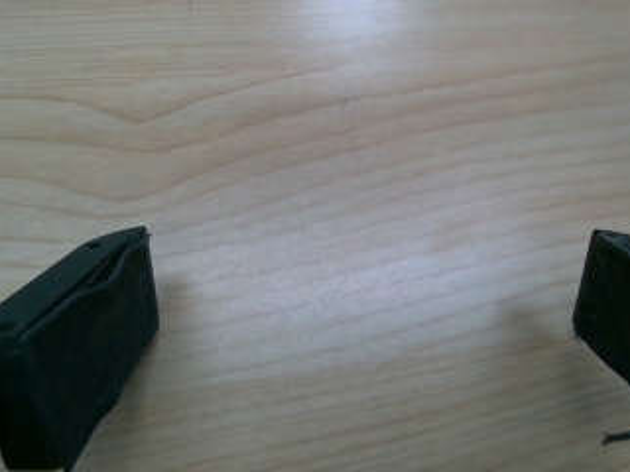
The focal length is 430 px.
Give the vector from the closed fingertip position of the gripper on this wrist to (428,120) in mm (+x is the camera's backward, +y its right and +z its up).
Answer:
(-13, 22, 42)

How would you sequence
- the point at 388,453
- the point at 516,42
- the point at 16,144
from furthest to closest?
the point at 516,42 > the point at 16,144 > the point at 388,453

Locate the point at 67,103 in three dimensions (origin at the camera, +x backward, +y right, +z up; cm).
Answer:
(-12.5, -7.2, 3.9)

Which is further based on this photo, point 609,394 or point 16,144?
point 16,144

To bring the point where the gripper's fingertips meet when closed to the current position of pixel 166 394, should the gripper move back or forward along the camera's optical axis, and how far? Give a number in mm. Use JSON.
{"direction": "back", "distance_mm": 18}

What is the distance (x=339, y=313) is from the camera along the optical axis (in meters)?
0.103

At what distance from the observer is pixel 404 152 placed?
0.399ft

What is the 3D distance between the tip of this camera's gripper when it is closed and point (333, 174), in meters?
0.026

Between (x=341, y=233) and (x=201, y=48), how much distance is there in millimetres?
76

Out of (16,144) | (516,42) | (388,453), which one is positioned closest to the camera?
(388,453)

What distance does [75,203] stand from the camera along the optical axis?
0.113m

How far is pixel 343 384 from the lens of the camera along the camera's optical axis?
0.097m

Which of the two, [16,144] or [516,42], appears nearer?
[16,144]

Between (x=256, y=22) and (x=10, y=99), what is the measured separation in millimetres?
78

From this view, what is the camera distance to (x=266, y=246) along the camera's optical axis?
0.359ft

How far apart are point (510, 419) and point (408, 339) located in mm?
28

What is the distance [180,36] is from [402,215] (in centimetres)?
9.2

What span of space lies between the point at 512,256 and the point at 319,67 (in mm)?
80

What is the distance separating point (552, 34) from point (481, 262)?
0.298 feet

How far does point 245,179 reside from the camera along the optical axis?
0.117 meters

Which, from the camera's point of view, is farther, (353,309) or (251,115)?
(251,115)

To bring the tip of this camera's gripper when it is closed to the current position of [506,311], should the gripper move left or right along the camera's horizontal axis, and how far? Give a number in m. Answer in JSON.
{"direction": "right", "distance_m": 0.036}

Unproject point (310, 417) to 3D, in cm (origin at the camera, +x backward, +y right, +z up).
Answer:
(-9.4, -0.1, -4.0)

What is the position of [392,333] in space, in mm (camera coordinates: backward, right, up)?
(-101, 19, -23)

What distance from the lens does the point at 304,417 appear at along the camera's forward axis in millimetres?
94

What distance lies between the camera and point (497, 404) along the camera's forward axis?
0.095 m

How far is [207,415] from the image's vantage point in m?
0.093
